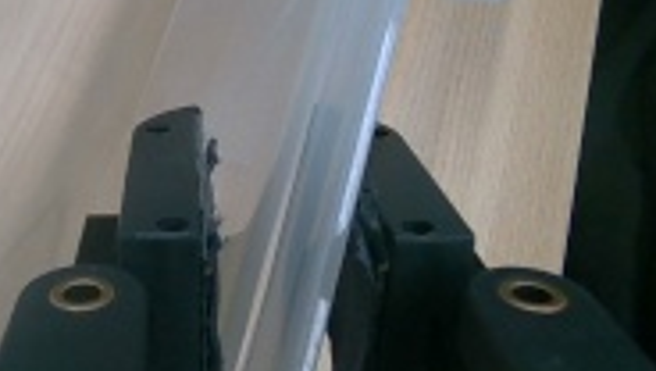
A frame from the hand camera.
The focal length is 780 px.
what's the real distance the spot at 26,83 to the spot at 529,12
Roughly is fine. 0.14 m
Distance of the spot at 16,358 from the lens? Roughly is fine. 0.06 m
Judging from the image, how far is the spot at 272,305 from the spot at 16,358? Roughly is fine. 0.03 m
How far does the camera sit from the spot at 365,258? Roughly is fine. 0.09 m
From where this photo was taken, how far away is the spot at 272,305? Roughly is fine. 0.09 m
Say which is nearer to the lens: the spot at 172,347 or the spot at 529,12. The spot at 172,347
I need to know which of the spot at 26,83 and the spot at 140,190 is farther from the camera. The spot at 26,83
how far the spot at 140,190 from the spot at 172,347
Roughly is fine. 0.02 m
